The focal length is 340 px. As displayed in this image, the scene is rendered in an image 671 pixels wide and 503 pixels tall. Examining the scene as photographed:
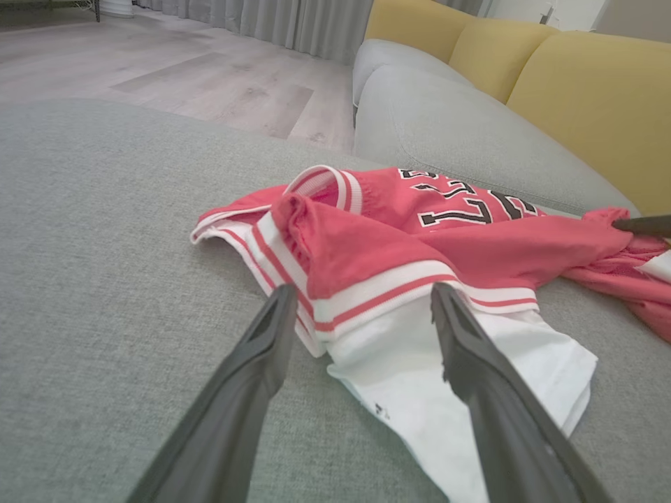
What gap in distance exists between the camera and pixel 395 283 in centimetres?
15.1

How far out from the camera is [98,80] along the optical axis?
144.5cm

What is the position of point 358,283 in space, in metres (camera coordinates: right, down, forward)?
(0.010, 0.014, 0.149)

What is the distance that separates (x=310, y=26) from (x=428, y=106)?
2982 millimetres

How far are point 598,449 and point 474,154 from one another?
0.538 meters

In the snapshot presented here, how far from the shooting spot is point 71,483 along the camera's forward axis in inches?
4.17

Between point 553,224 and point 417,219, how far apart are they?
104mm

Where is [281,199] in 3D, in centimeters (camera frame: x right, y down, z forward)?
(-2.4, -2.3, 15.6)

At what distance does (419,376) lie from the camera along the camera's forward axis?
0.154 meters

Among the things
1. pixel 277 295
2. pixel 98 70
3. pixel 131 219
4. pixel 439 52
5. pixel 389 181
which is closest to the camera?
pixel 277 295

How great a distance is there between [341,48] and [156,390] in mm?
3692

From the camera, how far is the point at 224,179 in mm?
262

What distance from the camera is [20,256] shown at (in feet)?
0.554

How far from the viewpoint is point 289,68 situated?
2.565m

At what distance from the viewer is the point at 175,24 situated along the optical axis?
289.1 centimetres

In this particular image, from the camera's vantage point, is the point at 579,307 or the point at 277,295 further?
the point at 579,307

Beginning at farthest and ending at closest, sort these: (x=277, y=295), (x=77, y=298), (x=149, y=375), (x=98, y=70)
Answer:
(x=98, y=70), (x=77, y=298), (x=149, y=375), (x=277, y=295)

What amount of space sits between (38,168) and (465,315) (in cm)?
28.0

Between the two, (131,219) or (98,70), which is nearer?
(131,219)

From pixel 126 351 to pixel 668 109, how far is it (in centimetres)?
103.9

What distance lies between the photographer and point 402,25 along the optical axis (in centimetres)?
239.1

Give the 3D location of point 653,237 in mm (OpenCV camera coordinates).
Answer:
(262, -12, 256)

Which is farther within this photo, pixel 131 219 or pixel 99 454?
pixel 131 219
